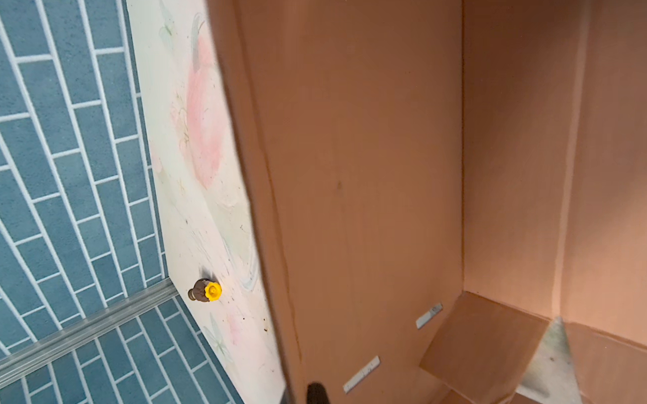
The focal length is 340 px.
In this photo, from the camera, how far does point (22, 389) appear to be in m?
0.574

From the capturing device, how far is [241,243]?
37.5cm

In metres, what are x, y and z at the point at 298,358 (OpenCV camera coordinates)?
(-0.007, 0.041, 0.094)

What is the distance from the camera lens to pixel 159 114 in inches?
17.35

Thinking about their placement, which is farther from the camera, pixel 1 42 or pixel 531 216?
pixel 1 42

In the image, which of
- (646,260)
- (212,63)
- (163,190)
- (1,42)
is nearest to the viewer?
(646,260)

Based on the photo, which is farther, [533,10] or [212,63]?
[212,63]

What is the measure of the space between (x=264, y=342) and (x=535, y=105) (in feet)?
1.267

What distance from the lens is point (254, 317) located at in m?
0.418

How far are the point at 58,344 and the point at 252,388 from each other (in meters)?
0.421

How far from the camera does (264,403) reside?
0.496 meters

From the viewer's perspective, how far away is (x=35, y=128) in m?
0.414

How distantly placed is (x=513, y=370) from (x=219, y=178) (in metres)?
0.309

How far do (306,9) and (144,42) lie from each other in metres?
0.398

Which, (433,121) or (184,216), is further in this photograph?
(184,216)

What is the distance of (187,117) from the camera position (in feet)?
1.233

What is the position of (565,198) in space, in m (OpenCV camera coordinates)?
(0.088, -0.001, 0.130)

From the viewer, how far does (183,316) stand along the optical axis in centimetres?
73.3

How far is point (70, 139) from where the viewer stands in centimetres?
45.0

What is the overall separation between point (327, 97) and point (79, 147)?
20.08 inches

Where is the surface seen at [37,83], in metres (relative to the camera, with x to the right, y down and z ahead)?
(-0.352, -0.136, 0.391)

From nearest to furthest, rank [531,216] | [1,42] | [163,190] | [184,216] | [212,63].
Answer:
[531,216], [212,63], [1,42], [184,216], [163,190]

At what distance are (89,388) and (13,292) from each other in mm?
218
